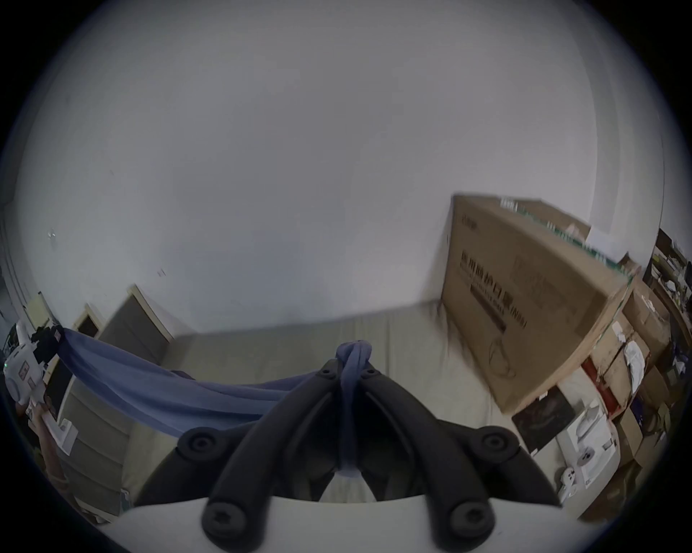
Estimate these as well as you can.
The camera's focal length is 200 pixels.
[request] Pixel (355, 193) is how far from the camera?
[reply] 23.7 inches.
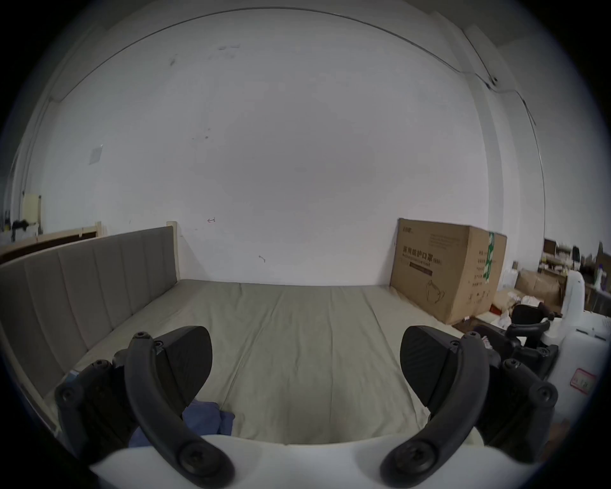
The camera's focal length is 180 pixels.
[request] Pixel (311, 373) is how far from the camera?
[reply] 17.4 inches.
